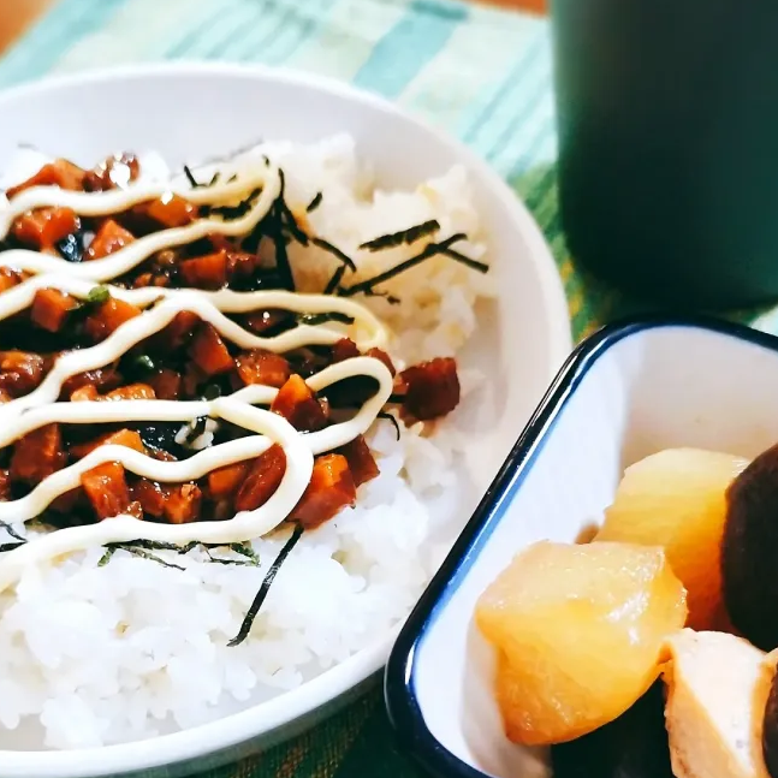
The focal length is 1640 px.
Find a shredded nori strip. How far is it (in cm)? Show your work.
Pixel: (417, 260)
Edge pixels: (342, 289), (467, 254)
Apparent span = sqrt((467 - 342)^2 + (289 - 254)^2) = 130 px
True span: about 3.0 cm
Distance from the camera = focal length * true span / apparent span = 1640 * 3.0 / 130 = 37.8 cm
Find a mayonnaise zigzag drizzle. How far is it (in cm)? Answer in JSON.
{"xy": [73, 363], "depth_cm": 36.0}
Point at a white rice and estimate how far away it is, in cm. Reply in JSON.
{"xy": [144, 605], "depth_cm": 33.9}
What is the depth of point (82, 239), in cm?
38.9
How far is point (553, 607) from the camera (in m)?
0.284
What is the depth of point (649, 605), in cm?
28.4
